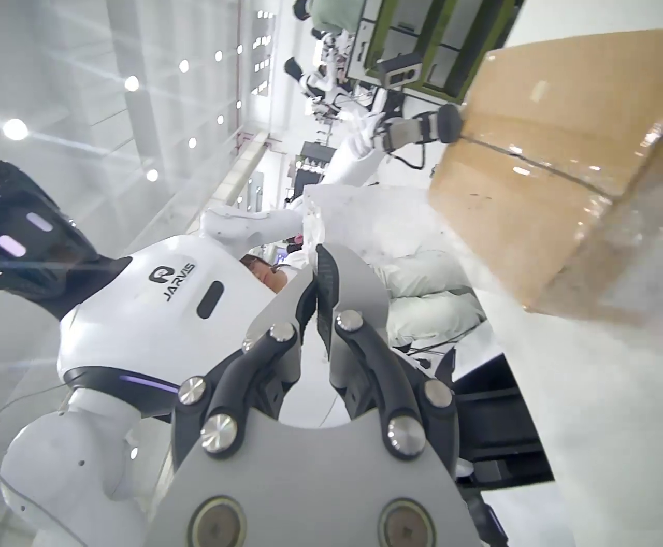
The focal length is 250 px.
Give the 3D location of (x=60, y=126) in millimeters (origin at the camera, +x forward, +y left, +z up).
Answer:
(2854, 3368, 1730)

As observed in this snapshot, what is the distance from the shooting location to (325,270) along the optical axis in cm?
10.8

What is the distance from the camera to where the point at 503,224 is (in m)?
0.270

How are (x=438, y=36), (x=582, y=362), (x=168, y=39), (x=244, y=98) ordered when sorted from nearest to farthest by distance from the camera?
(x=582, y=362) → (x=438, y=36) → (x=168, y=39) → (x=244, y=98)

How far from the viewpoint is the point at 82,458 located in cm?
24.9

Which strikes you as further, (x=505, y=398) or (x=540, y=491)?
(x=505, y=398)

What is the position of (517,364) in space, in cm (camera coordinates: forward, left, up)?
(39.8, -32.5, -17.3)

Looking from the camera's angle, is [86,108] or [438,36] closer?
[438,36]

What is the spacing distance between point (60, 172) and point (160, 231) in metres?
1.889

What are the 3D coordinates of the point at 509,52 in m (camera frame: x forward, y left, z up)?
(0.286, -0.235, 0.267)

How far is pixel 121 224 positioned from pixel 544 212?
17.349 feet

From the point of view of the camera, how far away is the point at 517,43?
1.503 feet

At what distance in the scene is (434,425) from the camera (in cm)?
6.1

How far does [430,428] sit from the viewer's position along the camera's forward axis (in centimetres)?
6.1

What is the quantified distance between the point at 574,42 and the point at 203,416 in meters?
0.385

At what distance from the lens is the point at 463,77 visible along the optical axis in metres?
1.376

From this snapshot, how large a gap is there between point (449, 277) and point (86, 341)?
1009 mm

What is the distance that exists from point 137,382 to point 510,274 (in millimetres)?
466

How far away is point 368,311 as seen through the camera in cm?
9.1

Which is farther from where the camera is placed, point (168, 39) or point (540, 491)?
point (168, 39)

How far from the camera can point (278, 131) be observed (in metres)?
6.223

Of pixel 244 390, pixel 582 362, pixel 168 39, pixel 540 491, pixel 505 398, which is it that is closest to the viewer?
pixel 244 390

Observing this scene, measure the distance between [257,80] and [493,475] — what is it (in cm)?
756.0
